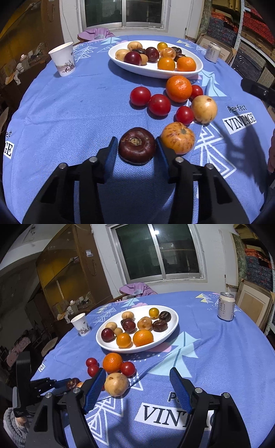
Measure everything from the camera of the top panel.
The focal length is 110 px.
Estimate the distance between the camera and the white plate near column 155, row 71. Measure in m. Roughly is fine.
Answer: Roughly 0.17 m
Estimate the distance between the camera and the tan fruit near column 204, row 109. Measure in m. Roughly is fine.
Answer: Roughly 0.13 m
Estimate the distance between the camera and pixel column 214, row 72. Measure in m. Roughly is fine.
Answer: Roughly 0.27 m
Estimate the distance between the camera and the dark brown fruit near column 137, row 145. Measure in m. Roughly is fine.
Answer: Roughly 0.11 m
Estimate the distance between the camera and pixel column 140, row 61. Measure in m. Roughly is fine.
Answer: Roughly 0.20 m
